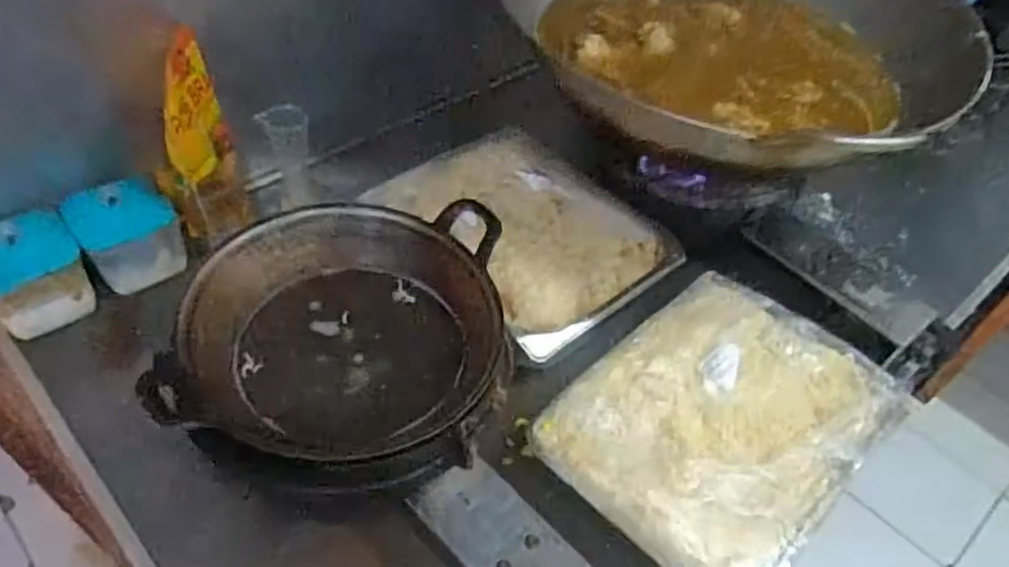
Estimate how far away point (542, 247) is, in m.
0.81
